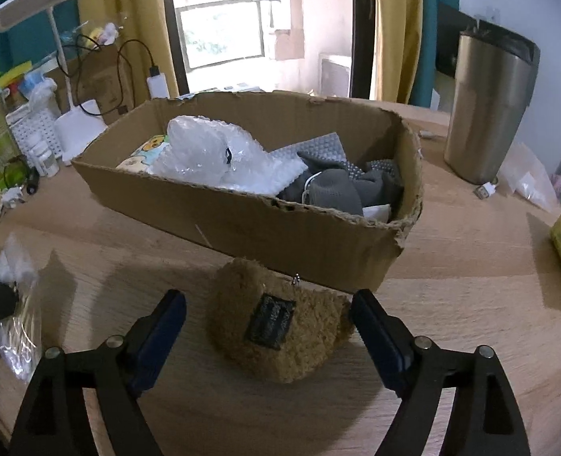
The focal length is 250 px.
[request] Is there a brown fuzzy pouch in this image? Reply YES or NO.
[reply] YES.
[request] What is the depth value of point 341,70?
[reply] 1.888 m.
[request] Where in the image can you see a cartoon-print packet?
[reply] 144,151
